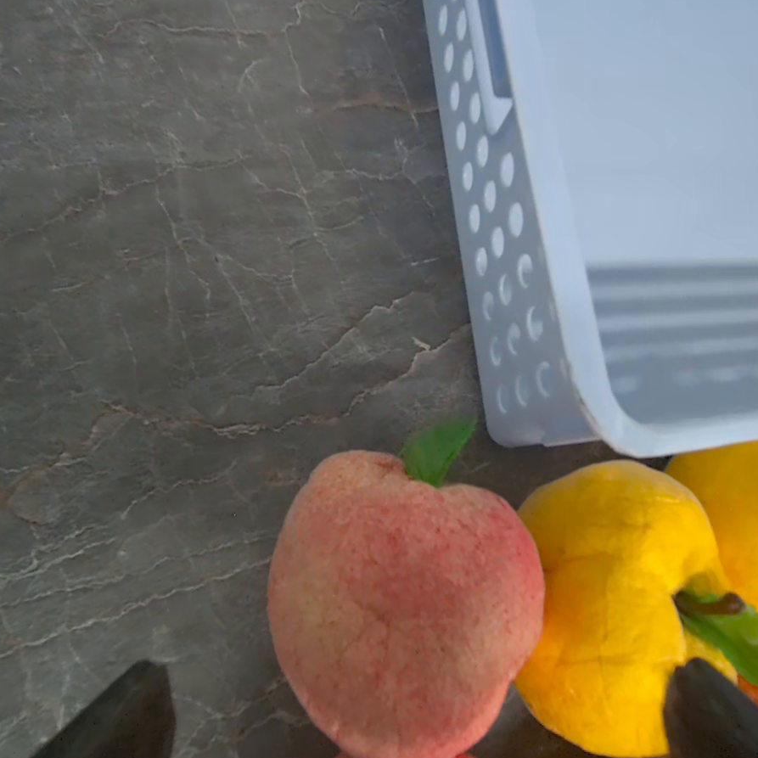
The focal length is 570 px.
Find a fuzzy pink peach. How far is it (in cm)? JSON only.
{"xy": [407, 584], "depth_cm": 12.4}
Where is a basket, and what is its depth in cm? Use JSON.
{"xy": [701, 19], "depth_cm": 28.6}
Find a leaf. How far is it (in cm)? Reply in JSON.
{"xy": [429, 471], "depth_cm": 14.9}
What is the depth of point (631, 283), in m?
0.24
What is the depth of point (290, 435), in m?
0.19
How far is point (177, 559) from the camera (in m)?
0.17
